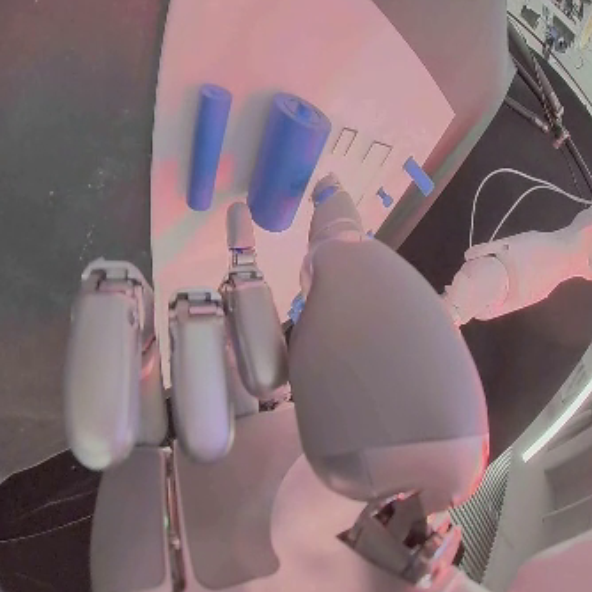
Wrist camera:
Tell me how far into the scene the surface at (167, 179) sits, measured from the camera. In centimetres, please. Tell me briefly. -> Roughly 10.3 centimeters.
please estimate depth for the surface at (98, 252)
In centimetres, please. Tell me briefly. -> Somewhere near 10.5 centimeters.
Give the 3D distance separating the surface at (114, 252) and the thick blue cylinder near (289, 156). In centimetres, please. Tell me briefly. -> Close to 10.8 centimeters.
depth check: the surface at (128, 178) vs the surface at (495, 286), which is farther
Tell me briefly. -> The surface at (495, 286) is further away.
What's the 3D distance the surface at (215, 224) to the surface at (128, 178), in centimetres? Tell me briefly. -> Roughly 6.4 centimeters in a straight line.
As seen in the photo, which lies farther from the camera: the surface at (215, 224) or the thick blue cylinder near (289, 156)? Tell me briefly. -> I think the surface at (215, 224).
The surface at (114, 252) is how far from the camera, in centimetres? Tell me briefly. -> Around 11.3 centimeters.
Give me the depth of the surface at (264, 75). In centimetres, please. Tell me briefly. -> Maybe 9.4 centimeters.
